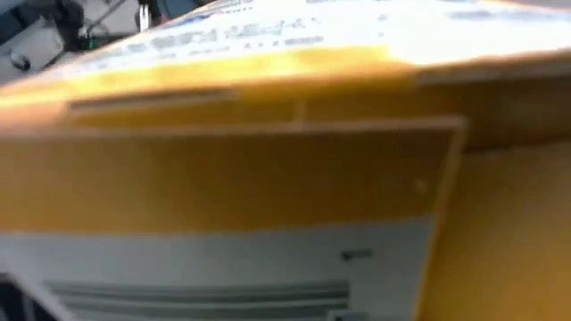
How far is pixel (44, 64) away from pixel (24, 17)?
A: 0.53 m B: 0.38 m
A
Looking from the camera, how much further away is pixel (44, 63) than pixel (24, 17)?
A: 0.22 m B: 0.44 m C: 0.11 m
B
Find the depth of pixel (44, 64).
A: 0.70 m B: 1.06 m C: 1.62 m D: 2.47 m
D
